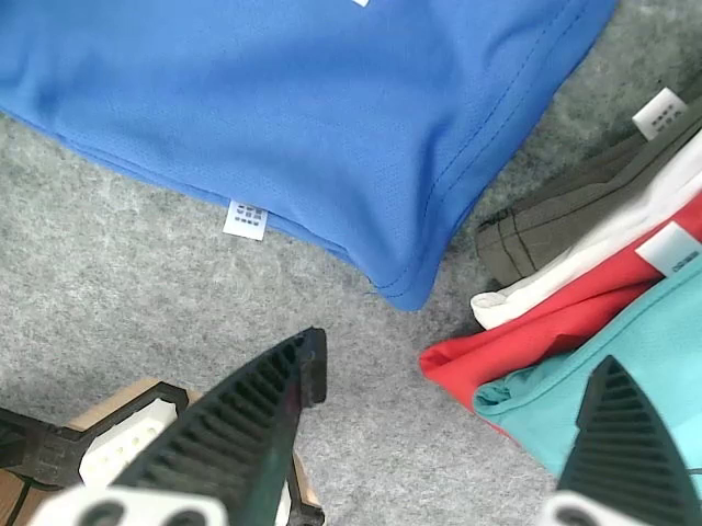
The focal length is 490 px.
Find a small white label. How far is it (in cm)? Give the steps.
Position in the image: (247, 219)
Endpoints: (227, 216), (264, 226)
Size in the image = sqrt((264 - 227)**2 + (226 - 216)**2) = 38 px
Real size ~ 1.4 cm
Distance = focal length * real size / size in the image = 490 * 1.4 / 38 = 18.1 cm
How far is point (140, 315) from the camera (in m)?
0.229
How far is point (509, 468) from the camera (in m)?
0.269
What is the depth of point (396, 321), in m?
0.228
